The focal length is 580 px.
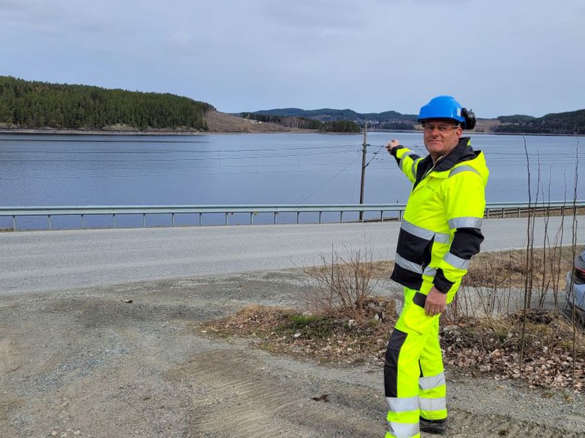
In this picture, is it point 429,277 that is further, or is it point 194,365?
point 194,365

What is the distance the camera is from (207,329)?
22.8ft

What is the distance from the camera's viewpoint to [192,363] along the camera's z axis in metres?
5.61

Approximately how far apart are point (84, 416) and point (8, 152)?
73782 mm

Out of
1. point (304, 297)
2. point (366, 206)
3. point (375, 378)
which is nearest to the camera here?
point (375, 378)

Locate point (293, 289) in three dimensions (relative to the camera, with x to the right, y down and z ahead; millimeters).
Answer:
(20, 1171, 9658)

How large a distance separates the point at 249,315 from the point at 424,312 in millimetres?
4092

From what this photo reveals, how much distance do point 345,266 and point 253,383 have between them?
5.63 m

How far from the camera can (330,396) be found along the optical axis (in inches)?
184

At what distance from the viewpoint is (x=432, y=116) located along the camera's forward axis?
364 cm

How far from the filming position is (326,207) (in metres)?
21.5

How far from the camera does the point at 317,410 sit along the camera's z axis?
4.41m

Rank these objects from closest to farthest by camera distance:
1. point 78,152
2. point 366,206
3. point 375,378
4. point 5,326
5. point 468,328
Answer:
point 375,378
point 468,328
point 5,326
point 366,206
point 78,152

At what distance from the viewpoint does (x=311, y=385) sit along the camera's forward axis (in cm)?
493

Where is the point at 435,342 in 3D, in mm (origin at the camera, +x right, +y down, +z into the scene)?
(955, 827, 3871)

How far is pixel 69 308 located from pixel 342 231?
35.5 feet

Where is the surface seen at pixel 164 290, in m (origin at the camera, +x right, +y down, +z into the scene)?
(-2.08, 1.16, 9.33)

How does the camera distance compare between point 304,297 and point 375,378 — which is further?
point 304,297

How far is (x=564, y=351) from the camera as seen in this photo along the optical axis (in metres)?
5.42

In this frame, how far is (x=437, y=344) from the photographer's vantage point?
3.89 m

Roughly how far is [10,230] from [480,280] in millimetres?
12685

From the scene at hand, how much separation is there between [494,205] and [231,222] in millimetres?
14234

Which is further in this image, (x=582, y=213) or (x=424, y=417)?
(x=582, y=213)
